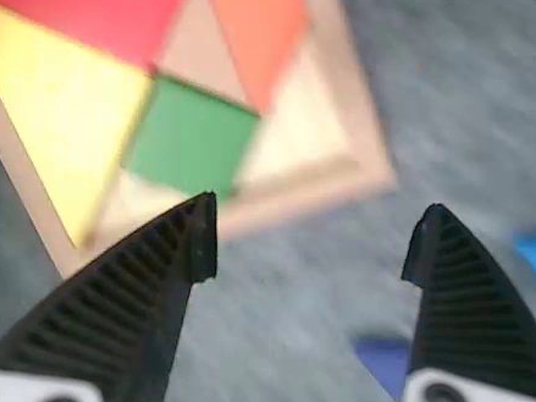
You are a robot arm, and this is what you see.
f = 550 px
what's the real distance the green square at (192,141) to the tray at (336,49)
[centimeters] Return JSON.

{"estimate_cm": 5.5}

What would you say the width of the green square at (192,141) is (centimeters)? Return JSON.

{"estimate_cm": 3.6}

